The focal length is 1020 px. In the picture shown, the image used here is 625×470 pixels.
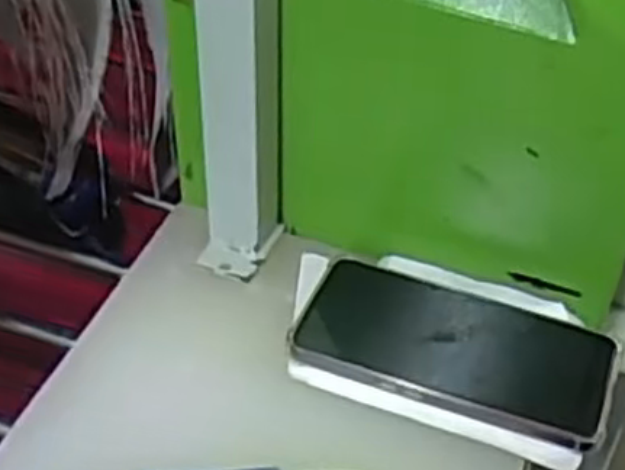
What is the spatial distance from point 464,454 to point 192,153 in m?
0.231

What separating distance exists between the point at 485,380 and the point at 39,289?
0.511m

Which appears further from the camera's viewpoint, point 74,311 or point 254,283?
point 74,311

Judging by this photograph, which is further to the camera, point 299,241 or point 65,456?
point 299,241

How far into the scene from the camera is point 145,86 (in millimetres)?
623

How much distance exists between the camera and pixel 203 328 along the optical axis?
54.9 centimetres

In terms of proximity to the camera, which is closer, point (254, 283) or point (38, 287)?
point (254, 283)

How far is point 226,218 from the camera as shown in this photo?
1.894 ft

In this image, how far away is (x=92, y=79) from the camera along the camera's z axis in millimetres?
581

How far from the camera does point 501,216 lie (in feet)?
1.808

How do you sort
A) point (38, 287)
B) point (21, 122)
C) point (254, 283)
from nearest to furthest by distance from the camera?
point (254, 283), point (21, 122), point (38, 287)

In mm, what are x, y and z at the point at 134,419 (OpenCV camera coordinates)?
(-84, 88, 491)

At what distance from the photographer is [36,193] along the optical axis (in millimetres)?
645

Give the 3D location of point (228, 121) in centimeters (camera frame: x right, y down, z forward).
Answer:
(-4.3, -5.9, 53.8)

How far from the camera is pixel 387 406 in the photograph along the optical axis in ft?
1.666

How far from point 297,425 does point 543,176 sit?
17.8cm

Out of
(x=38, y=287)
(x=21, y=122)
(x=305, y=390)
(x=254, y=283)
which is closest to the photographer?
(x=305, y=390)

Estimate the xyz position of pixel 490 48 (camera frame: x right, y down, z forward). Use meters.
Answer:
(0.083, -0.087, 0.471)

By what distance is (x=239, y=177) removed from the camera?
55.8 centimetres

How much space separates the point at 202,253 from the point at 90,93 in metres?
0.109

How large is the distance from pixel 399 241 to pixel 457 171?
2.54 inches

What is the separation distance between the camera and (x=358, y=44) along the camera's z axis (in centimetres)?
53.5

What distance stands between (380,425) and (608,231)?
161mm
